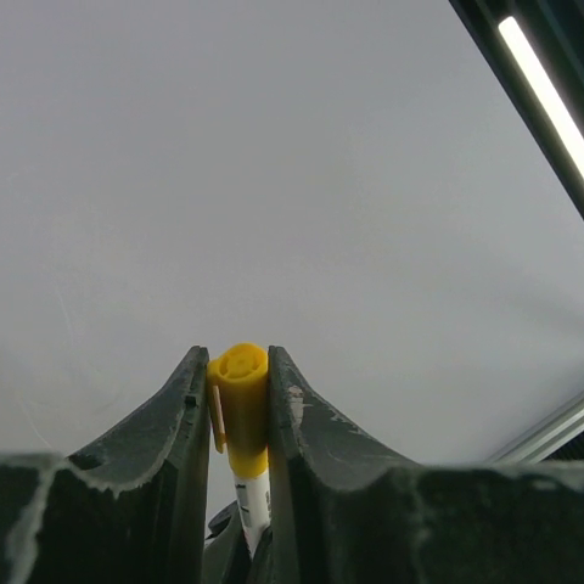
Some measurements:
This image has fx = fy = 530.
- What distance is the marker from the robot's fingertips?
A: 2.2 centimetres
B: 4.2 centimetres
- A: 2.2 centimetres
